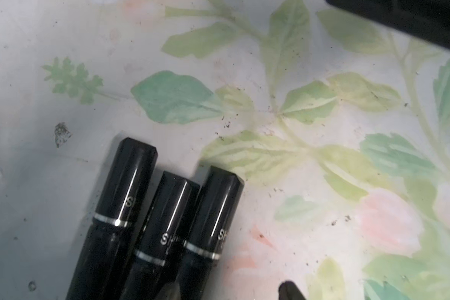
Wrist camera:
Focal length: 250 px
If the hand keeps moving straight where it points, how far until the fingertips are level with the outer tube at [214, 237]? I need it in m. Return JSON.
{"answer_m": 0.024}
